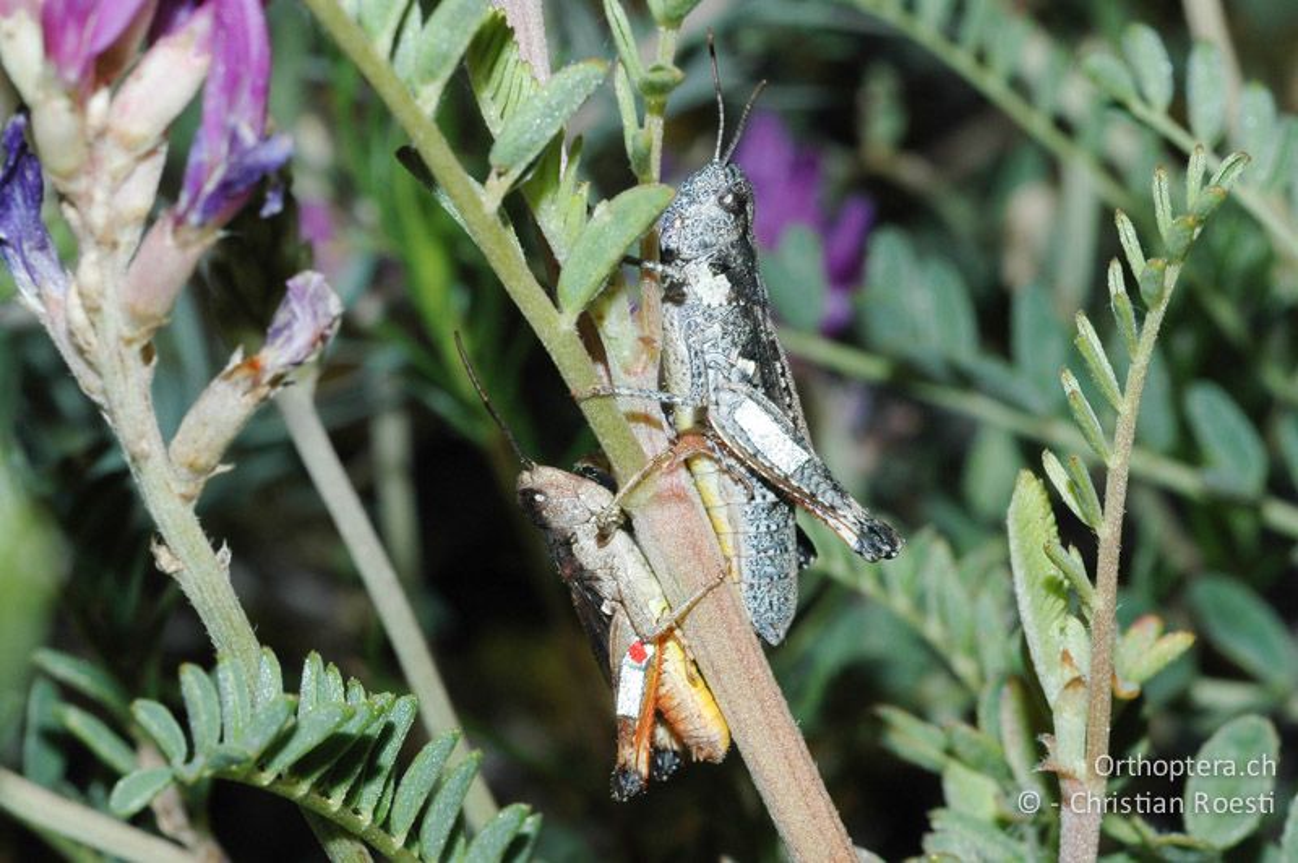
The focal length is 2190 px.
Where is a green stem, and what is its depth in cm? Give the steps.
Pixel: (377, 578)
Edges: (289, 386), (487, 821)
Apparent span = √((487 − 289)² + (821 − 386)²) = 478 px
True span ≈ 1.9 cm
Depth = focal length × true span ÷ apparent span = 2190 × 1.9 ÷ 478 = 8.7 cm
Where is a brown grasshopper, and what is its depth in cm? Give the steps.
Pixel: (739, 395)
Edges: (709, 39), (782, 638)
Apparent span = √((782 − 709)² + (638 − 39)²) = 603 px
True span ≈ 2.7 cm
Depth = focal length × true span ÷ apparent span = 2190 × 2.7 ÷ 603 = 9.8 cm
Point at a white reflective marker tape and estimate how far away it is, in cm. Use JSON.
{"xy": [769, 437], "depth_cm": 9.6}
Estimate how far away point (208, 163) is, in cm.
7.1
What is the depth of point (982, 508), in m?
0.123
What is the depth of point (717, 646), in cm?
7.4
